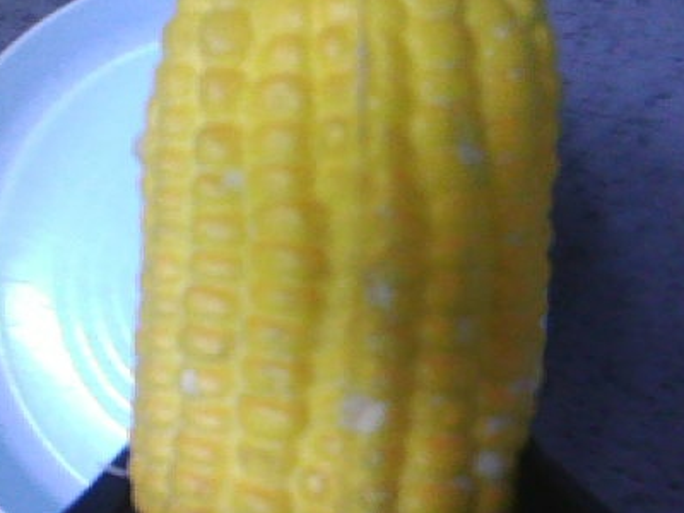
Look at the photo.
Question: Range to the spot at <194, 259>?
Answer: 0.085 metres

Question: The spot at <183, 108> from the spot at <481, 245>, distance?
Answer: 0.034 metres

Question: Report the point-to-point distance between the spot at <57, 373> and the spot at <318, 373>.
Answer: 0.197 metres

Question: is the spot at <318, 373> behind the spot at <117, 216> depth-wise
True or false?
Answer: false

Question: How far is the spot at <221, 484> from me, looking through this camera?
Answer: 0.082 metres

